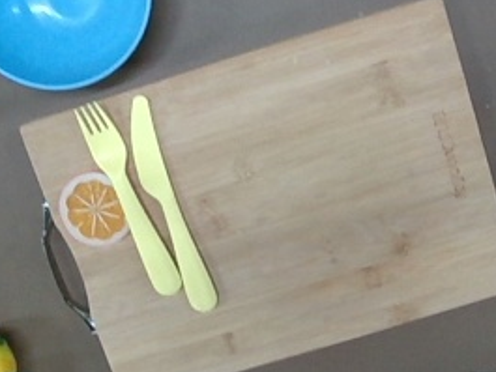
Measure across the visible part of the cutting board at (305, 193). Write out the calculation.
Actual span ≈ 31.8 cm
Endpoints: (77, 259), (480, 143)
Apparent span = √((480 − 77)² + (259 − 143)²) = 419 px
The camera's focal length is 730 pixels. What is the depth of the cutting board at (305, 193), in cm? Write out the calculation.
Depth = focal length × actual span ÷ apparent span = 730 × 31.8 ÷ 419 = 55.4 cm
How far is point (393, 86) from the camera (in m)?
0.537
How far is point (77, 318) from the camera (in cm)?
57.8
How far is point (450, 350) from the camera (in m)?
0.585
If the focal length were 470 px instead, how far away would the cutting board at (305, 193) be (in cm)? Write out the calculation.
Depth = focal length × actual span ÷ apparent span = 470 × 31.8 ÷ 419 = 35.7 cm
